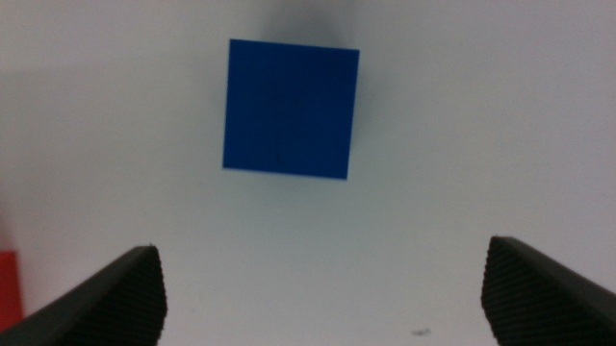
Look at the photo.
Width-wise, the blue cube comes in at 5 centimeters.
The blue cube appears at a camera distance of 17 centimeters.
